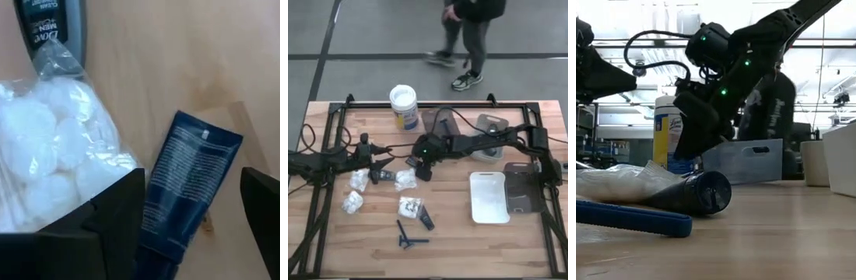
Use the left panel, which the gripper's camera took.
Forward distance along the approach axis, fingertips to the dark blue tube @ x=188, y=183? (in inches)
1.0 inches
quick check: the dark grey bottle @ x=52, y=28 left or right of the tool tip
left
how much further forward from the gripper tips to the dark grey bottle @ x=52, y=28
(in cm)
6.9 centimeters
